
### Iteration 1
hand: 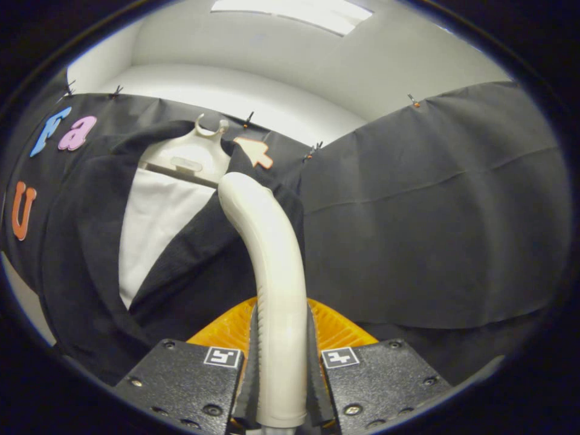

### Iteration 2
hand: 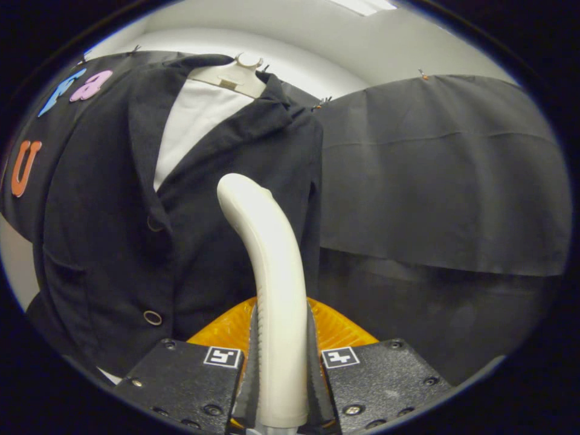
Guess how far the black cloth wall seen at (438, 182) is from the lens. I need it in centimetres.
33.5 centimetres
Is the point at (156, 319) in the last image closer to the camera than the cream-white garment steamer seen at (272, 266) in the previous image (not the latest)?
Nope
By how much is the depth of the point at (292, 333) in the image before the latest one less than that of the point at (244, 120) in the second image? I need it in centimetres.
10.7 centimetres
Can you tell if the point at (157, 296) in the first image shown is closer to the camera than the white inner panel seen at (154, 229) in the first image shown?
Yep
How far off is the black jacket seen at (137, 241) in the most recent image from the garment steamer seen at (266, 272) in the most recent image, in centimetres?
13.9 centimetres
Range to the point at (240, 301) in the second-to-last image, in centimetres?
19.0 centimetres
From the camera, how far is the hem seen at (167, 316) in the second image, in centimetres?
14.8 centimetres
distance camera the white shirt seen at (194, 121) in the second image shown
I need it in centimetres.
18.0 centimetres
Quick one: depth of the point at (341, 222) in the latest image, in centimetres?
52.3 centimetres
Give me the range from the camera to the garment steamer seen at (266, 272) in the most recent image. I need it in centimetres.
11.1 centimetres
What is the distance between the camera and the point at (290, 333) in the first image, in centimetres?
8.9 centimetres
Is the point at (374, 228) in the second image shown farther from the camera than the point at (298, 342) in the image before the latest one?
Yep
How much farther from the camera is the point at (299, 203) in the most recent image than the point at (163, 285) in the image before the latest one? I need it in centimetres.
11.2 centimetres
